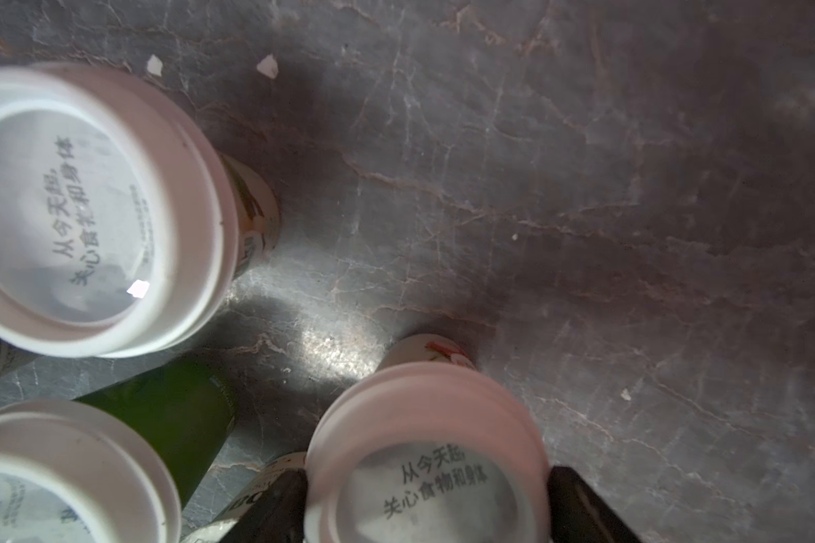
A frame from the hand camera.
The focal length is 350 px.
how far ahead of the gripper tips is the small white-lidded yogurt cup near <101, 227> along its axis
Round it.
3 cm
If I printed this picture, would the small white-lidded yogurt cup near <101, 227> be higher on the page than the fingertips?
yes
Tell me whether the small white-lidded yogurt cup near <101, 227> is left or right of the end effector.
left
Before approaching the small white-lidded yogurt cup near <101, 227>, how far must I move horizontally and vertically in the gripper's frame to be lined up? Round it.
left by 9 cm, up by 6 cm
